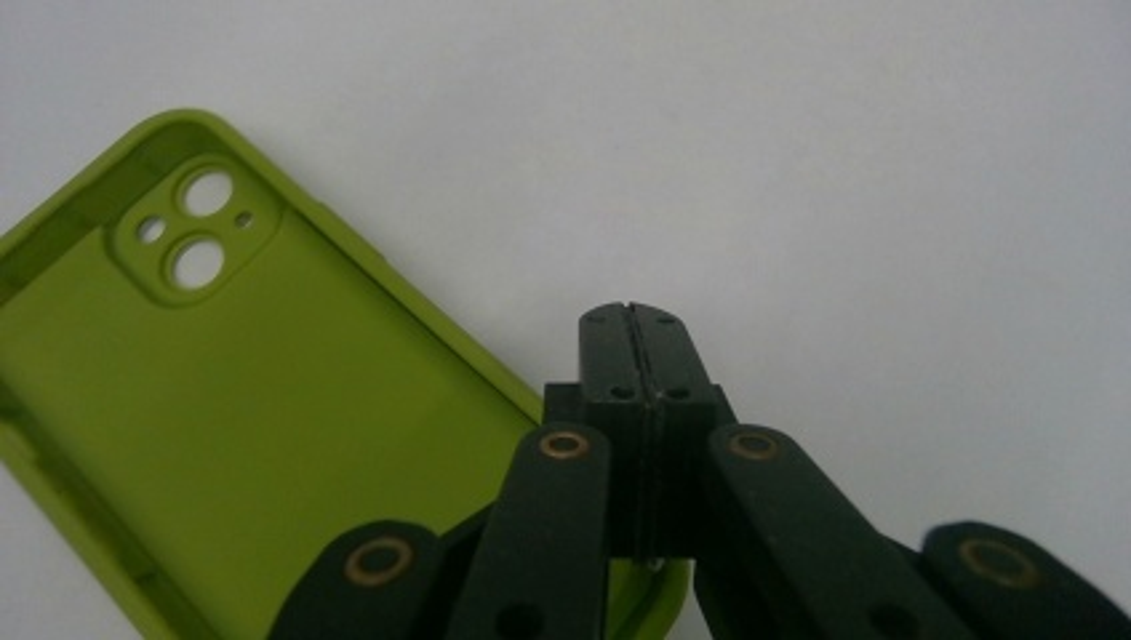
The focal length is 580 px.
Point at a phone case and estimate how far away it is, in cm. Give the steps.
Location: (252, 406)
Endpoints: (59, 525), (381, 257)
Size in pixels = √((381 - 59)² + (525 - 257)²) = 419 px
True size ≈ 8.0 cm
Distance from the camera = focal length · true size / size in pixels = 580 · 8.0 / 419 = 11.1 cm
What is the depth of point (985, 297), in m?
0.121
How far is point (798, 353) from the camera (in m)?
0.120
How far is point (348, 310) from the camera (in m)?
0.126
